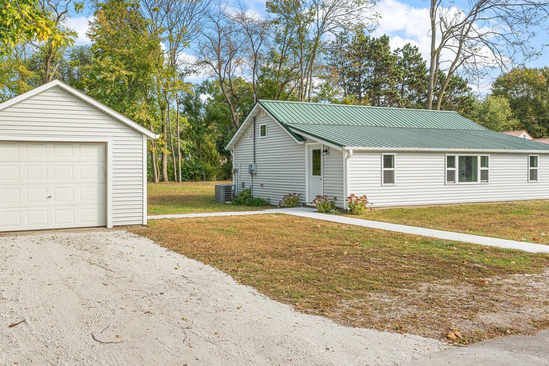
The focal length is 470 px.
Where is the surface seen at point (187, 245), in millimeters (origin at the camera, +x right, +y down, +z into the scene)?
(-1778, 1267, 9495)

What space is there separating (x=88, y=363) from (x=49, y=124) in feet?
27.0

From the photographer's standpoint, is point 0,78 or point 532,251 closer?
point 532,251

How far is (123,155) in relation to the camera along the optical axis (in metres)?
11.4

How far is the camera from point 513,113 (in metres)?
57.8

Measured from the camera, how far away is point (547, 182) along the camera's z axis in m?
21.5

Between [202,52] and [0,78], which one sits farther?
[202,52]

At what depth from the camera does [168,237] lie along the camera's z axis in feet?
34.0

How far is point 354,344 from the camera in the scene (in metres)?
4.34

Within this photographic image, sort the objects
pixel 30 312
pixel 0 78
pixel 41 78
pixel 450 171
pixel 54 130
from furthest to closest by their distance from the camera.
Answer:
pixel 41 78, pixel 0 78, pixel 450 171, pixel 54 130, pixel 30 312

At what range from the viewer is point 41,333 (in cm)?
443

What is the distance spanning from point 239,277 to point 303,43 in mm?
30489

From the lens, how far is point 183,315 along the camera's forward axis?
5086 mm

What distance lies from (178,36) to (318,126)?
18.2 m

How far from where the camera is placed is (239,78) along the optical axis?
40303mm

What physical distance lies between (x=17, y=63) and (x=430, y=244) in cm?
2852

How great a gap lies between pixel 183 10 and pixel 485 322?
32112 millimetres

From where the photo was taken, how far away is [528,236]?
11.0 metres

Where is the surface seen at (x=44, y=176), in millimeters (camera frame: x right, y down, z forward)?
(-5456, -156, 10692)

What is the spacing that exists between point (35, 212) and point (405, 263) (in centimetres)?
831

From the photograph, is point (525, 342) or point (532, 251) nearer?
point (525, 342)

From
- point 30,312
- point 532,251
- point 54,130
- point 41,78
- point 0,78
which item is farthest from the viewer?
point 41,78

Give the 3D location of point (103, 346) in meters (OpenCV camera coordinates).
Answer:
(-1.54, 1.47, 4.13)
